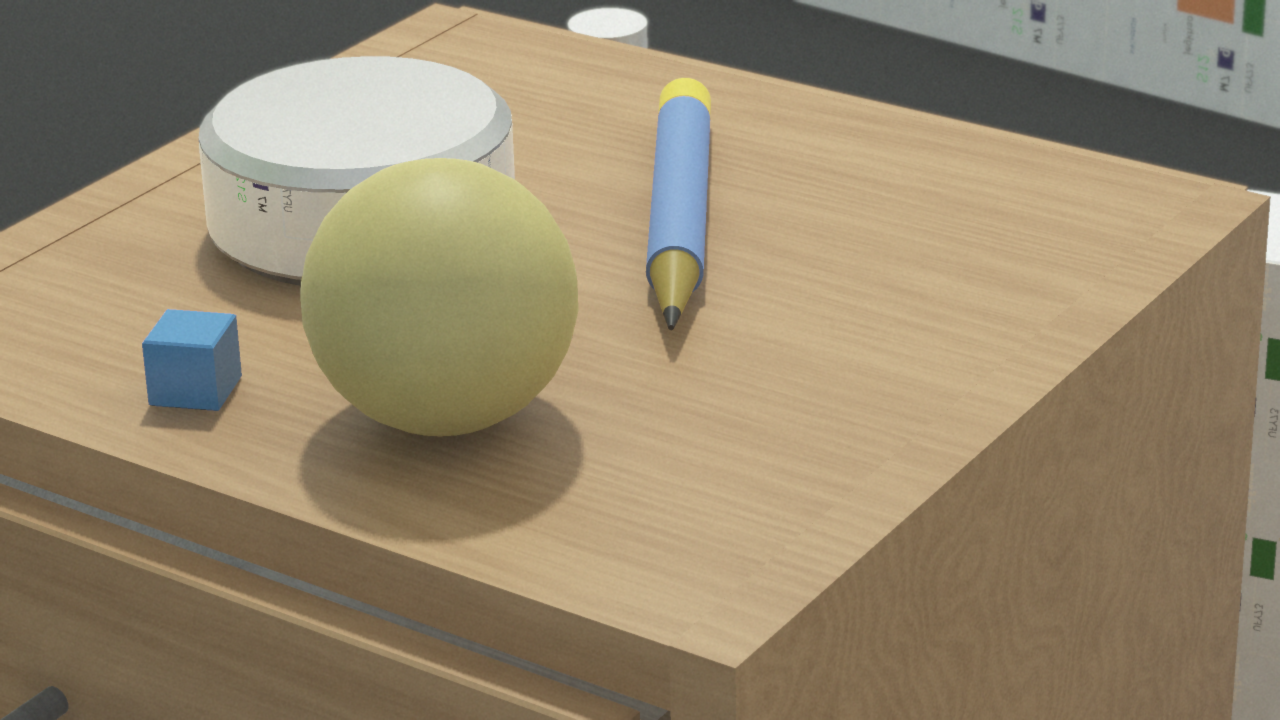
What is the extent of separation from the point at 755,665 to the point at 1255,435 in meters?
0.44

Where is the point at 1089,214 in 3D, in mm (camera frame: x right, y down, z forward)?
(124, -40, 872)

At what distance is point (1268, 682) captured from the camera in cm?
112.2

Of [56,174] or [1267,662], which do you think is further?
[56,174]

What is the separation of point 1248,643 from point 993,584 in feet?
1.19

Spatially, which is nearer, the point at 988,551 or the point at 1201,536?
the point at 988,551

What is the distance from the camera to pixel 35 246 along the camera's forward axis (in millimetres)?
869

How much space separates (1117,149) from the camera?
3712mm

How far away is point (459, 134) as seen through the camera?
844mm

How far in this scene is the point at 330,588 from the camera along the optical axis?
740 mm

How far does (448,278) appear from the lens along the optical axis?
28.69 inches

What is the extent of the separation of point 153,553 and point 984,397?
0.21 metres

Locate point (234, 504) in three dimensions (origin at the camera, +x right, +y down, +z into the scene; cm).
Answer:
(-9.6, 3.4, 74.7)

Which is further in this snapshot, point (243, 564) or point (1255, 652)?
point (1255, 652)

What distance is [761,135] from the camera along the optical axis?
3.036 feet

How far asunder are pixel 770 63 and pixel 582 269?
10.316ft

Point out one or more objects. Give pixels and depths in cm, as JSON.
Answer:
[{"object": "ball", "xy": [439, 296], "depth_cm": 72.9}, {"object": "marker", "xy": [679, 196], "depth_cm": 85.3}]

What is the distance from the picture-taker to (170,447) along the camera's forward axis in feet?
2.52
